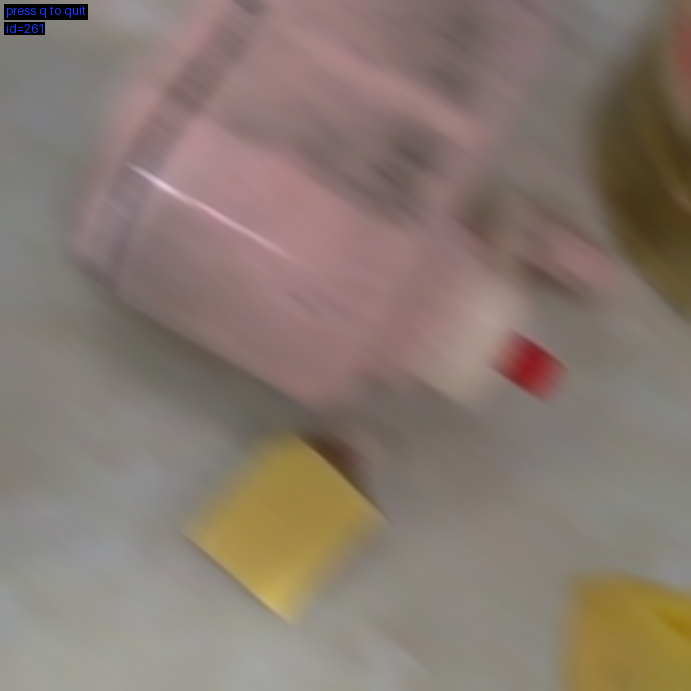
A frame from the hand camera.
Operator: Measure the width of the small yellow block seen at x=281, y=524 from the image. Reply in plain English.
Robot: The real-world width of the small yellow block seen at x=281, y=524 is close to 24 mm.
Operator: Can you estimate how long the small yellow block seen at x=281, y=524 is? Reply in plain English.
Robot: At full length, the small yellow block seen at x=281, y=524 measures close to 38 mm.
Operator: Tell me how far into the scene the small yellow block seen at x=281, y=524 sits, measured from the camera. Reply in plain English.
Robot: Measured from the camera, the small yellow block seen at x=281, y=524 is 191 mm away.
